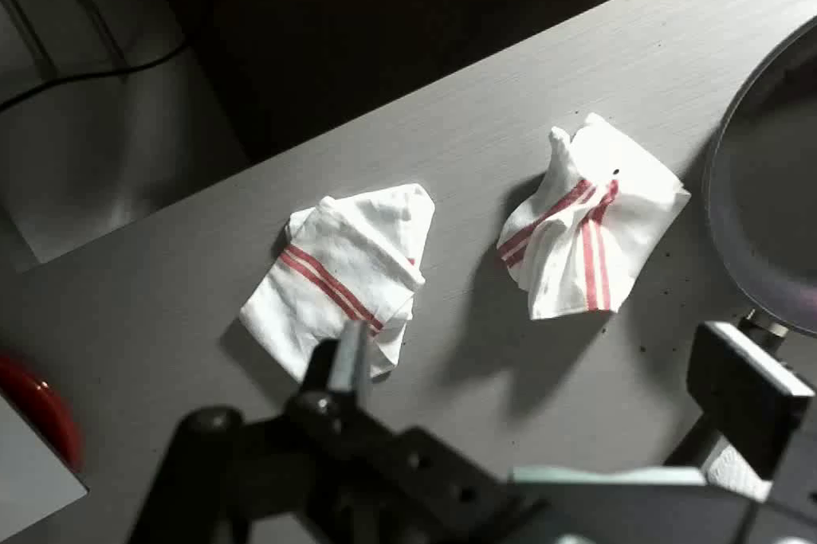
The real width of the bunched cloth at (588, 232) is roughly 130 millimetres.
The maximum extent of the bunched cloth at (588, 232) is roughly 192 millimetres.
The distance from the camera to the pan at (813, 187) is 551 millimetres.
Relative to the camera, the bunched cloth at (588, 232) sits at a depth of 554 millimetres.
